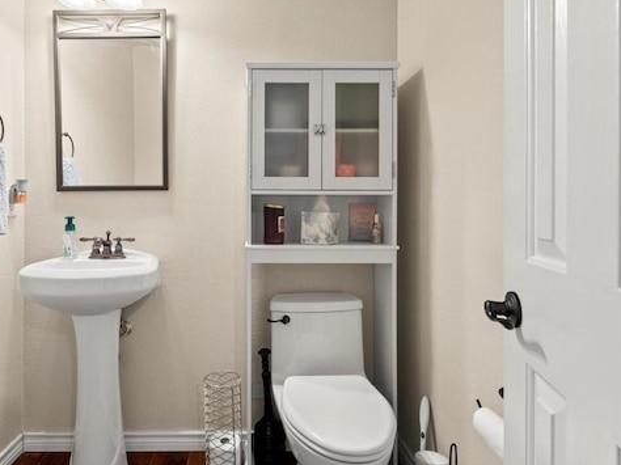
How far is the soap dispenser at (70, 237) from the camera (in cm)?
202.3
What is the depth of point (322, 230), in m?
1.998
